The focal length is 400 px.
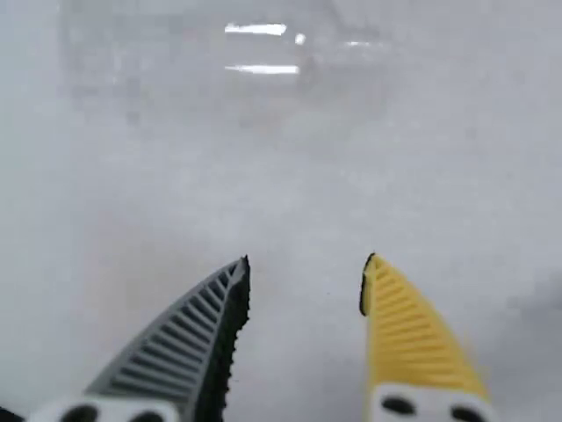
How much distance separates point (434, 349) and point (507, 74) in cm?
12.4

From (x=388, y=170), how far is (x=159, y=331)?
0.12m

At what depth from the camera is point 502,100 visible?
6.43 inches

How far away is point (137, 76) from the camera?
0.18 meters

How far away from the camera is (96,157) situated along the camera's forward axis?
199mm

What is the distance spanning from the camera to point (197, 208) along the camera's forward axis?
20.3 cm

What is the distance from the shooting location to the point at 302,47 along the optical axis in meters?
0.17

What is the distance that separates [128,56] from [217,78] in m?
0.04

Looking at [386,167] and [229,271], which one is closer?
[229,271]

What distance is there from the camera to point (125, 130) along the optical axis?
19.2 centimetres

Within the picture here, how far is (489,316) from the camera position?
0.20 metres

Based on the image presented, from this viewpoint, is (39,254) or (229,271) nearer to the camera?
(229,271)

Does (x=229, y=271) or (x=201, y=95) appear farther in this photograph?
(x=201, y=95)

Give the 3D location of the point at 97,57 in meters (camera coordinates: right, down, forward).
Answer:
(-0.083, -0.070, 0.180)

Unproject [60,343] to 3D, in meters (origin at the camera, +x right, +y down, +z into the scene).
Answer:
(-0.136, 0.080, 0.245)

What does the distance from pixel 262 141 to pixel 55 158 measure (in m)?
0.11

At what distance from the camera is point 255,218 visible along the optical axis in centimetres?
20.0

